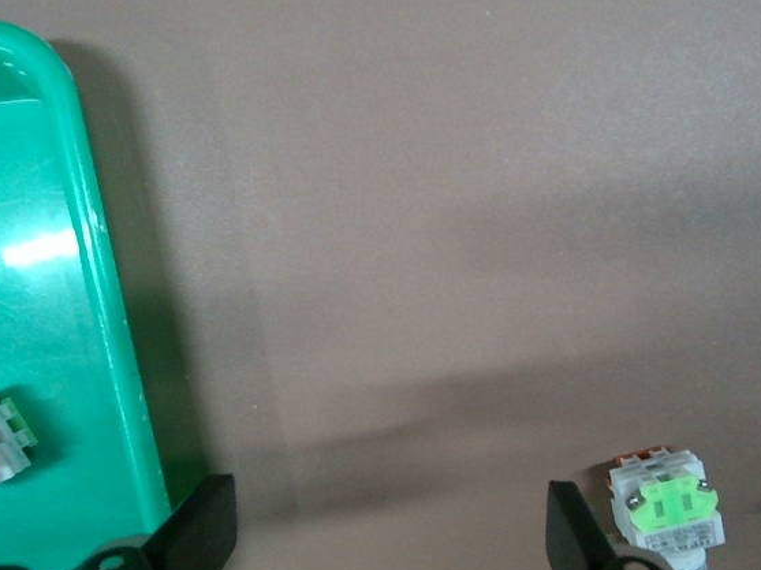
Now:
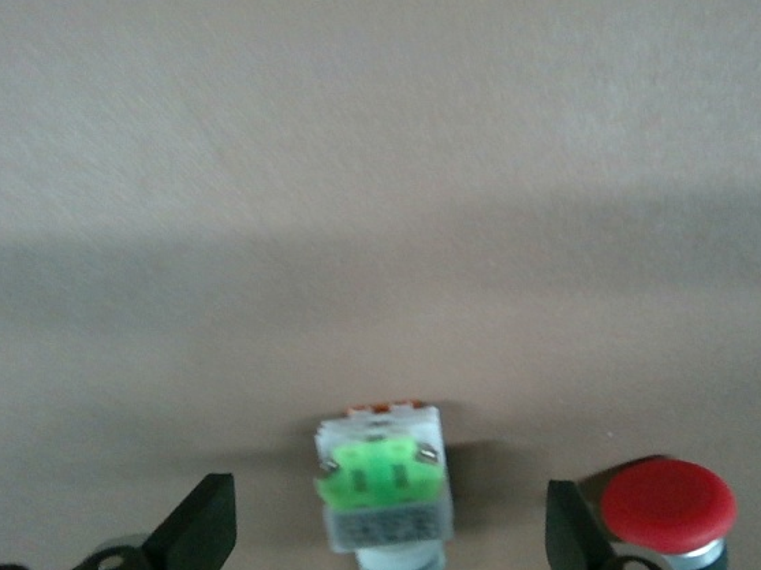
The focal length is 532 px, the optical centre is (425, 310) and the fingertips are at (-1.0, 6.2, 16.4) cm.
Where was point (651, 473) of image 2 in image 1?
out of view
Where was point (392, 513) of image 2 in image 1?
[683, 529]
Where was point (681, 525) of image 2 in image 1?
out of view
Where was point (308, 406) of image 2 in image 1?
[586, 460]
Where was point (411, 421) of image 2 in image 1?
[680, 462]
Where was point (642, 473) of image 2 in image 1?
out of view
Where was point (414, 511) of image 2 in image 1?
[699, 526]
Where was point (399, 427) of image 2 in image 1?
[674, 467]
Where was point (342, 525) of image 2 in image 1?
[648, 542]
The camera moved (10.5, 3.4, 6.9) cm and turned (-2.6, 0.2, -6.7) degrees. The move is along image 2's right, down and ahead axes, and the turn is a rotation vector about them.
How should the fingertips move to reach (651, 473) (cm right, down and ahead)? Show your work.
Match in image 1: out of view, so can't triangulate
Depth ≈ 17.2 cm
Right of the camera = (x - centre x) · depth / focal length = (651 - 425) · 17.2 / 532 = 7.3 cm
Down from the camera = (y - centre y) · depth / focal length = (473 - 310) · 17.2 / 532 = 5.3 cm
From the fingertips = (right, down, depth) - fingertips = (7.3, 5.3, 17.2) - (-1.0, 6.2, 16.4) = (8.3, -0.9, 0.8) cm
Between the fingers? no
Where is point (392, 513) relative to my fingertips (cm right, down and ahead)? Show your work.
Match in image 1: (683, 529)
Lens distortion: small
Without the rotation = (683, 529) rotated by (2.6, -0.2, 6.7) degrees = (651, 529)
Shift in x = 651 - 392 = 259 px
Pixels from centre = 651 - 425 = 226 px
Depth = (focal length · move right - pixels from centre · move ahead) / shift = (532 · 10.5 - 226 · 6.9) / 259 = (5586 - 1559.4) / 259 = 4026.6 / 259 = 15.5 cm
Right of the camera = (x - centre x) · depth / focal length = (392 - 425) · 15.5 / 532 = -1.0 cm
Down from the camera = (y - centre y) · depth / focal length = (513 - 310) · 15.5 / 532 = 5.9 cm
From the fingertips = (right, down, depth) - fingertips = (-1.0, 5.9, 15.5) - (-1.0, 6.2, 16.4) = (0.0, -0.3, -0.9) cm
Between the fingers? yes
